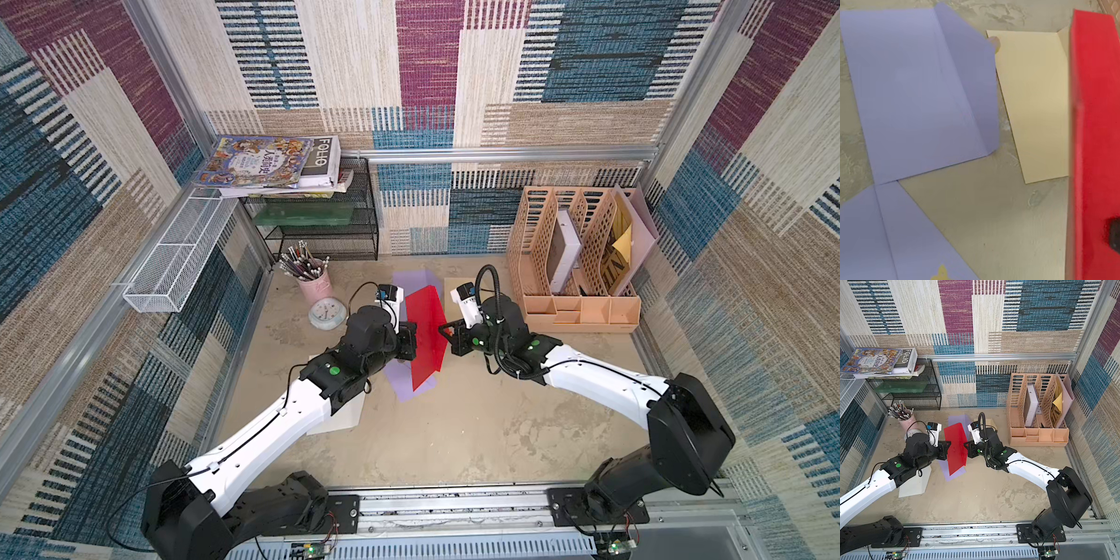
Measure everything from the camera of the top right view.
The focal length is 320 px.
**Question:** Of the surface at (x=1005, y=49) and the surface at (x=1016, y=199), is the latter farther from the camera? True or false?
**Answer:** false

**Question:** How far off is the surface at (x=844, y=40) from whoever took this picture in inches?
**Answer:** 16.9 inches

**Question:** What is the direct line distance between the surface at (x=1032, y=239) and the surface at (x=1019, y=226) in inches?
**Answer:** 0.7 inches

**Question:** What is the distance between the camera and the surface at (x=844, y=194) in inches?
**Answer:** 13.5 inches

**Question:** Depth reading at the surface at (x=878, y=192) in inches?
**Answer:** 13.6 inches

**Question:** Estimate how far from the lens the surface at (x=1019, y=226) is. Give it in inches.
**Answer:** 13.4 inches

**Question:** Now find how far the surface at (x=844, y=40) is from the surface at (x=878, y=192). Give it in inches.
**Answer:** 7.2 inches

